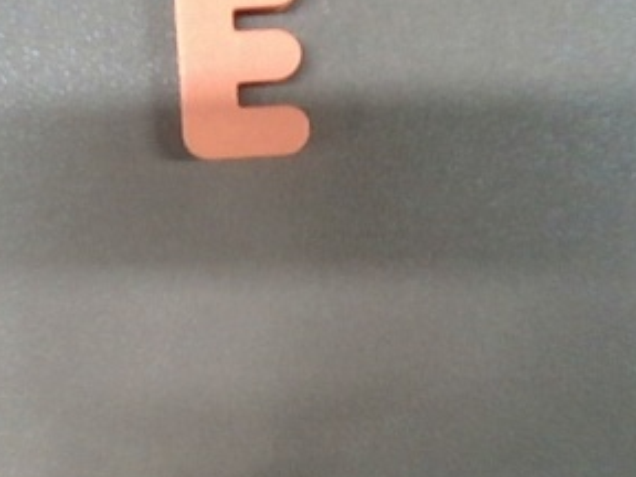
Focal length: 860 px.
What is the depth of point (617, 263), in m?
0.149
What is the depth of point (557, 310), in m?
0.150
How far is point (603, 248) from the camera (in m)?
0.149
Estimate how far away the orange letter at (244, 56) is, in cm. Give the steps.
True size ≈ 1.9 cm
Endpoints: (180, 61), (301, 53)
Size in the image = √((301 - 180)² + (61 - 53)²) = 121 px
Depth = focal length × true size / size in the image = 860 × 1.9 / 121 = 13.5 cm
